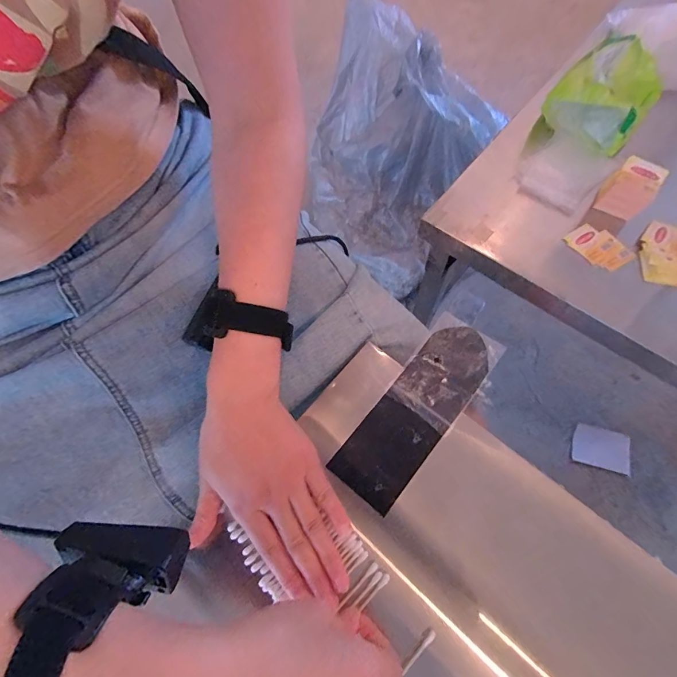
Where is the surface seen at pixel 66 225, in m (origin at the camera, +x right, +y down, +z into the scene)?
(-0.196, -0.081, 0.275)

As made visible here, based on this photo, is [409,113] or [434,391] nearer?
[434,391]

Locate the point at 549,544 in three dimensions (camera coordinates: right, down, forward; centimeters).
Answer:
(16.0, 15.6, 28.9)

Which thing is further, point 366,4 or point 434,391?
point 366,4

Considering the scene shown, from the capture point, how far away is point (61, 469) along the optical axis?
0.317 metres

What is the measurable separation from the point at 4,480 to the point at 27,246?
18.8cm

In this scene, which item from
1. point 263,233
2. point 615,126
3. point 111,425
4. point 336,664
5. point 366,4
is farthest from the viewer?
point 366,4

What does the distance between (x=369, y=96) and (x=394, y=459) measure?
0.876m

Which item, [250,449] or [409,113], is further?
[409,113]

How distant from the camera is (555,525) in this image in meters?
0.292

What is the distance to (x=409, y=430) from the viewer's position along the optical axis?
32.9cm

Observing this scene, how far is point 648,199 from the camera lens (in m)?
0.411

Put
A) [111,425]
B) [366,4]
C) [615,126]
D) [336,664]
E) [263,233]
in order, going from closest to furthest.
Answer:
[336,664] < [263,233] < [111,425] < [615,126] < [366,4]

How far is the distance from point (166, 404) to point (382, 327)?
213mm

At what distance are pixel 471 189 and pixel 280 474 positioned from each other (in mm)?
386

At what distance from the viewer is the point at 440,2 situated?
1.678 meters

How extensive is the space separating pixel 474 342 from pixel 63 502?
1.244 ft

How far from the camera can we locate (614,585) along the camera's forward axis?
26.7 cm

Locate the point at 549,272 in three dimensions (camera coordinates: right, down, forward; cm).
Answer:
(22.4, -7.0, 40.6)

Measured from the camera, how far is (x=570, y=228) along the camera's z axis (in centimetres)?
44.0

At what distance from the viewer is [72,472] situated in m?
0.318

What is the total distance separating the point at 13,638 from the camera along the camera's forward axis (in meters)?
0.162

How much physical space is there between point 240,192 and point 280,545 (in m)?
0.261
